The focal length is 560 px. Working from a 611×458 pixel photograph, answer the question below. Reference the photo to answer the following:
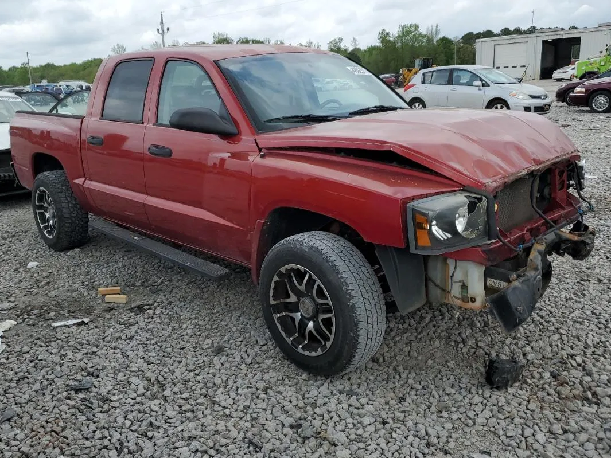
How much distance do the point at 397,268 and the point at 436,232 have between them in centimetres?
36

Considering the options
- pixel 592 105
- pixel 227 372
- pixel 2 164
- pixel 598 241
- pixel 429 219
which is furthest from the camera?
pixel 592 105

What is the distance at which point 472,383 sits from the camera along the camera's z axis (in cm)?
316

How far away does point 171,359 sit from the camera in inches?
138

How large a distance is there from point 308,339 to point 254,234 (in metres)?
0.70

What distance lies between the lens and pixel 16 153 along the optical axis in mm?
5995

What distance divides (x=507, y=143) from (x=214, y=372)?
2144 millimetres

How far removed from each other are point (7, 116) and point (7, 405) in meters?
6.87

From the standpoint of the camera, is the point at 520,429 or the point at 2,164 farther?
the point at 2,164

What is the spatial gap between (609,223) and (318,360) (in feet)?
13.6

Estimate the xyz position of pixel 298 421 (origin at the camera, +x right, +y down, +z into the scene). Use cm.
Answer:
(-4, 100, 289)

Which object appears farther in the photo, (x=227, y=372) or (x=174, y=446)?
(x=227, y=372)

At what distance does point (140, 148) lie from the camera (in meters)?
4.13

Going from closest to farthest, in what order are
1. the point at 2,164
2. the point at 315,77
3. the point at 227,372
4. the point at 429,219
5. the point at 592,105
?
the point at 429,219 → the point at 227,372 → the point at 315,77 → the point at 2,164 → the point at 592,105

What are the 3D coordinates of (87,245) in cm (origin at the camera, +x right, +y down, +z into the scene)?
(-228, 17, 579)

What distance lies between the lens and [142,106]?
4.20 metres

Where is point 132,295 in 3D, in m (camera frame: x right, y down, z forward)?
(-1.42, 0.55, 4.55)

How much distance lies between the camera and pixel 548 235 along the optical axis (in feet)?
10.5

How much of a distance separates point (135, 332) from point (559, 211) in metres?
2.88

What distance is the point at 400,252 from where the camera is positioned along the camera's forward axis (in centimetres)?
288

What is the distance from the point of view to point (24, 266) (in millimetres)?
5338

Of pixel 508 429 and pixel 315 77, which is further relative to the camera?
pixel 315 77

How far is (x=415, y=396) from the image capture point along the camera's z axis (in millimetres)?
3067
